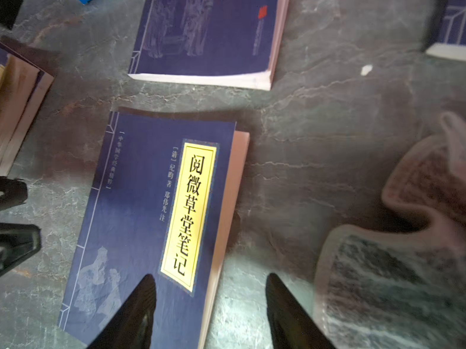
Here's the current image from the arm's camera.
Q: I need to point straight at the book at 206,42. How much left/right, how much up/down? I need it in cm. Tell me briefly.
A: The offset is 0.4 cm left and 10.5 cm up.
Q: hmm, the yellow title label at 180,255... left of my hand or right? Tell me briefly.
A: Should be left.
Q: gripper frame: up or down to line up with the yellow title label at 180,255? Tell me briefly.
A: It's down in the gripper's frame.
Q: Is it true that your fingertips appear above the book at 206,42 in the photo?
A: No.
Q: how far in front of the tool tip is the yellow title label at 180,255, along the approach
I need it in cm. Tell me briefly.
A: Close to 4.5 cm.
